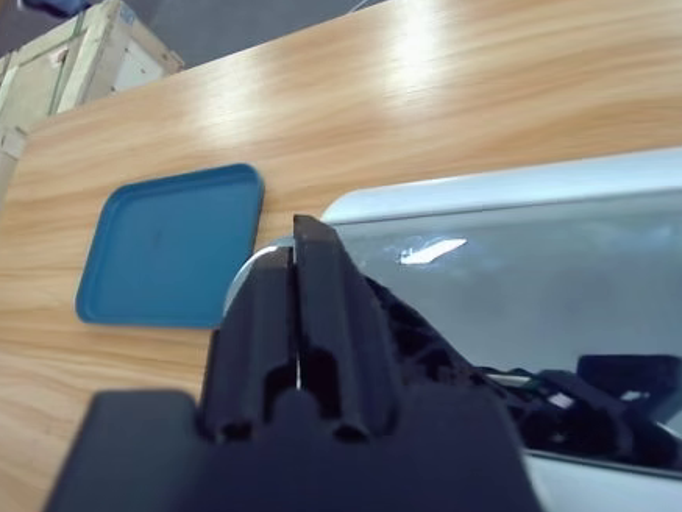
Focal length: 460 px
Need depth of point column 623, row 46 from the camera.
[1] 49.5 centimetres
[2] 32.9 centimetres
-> [2]
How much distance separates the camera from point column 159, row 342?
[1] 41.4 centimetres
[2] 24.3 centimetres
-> [1]
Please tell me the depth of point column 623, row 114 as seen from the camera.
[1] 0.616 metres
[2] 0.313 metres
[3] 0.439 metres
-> [2]
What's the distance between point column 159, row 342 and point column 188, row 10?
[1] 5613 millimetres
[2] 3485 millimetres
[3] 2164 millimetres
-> [3]
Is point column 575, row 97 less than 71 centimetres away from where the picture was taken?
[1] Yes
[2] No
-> [1]
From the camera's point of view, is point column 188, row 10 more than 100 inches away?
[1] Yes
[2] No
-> [2]
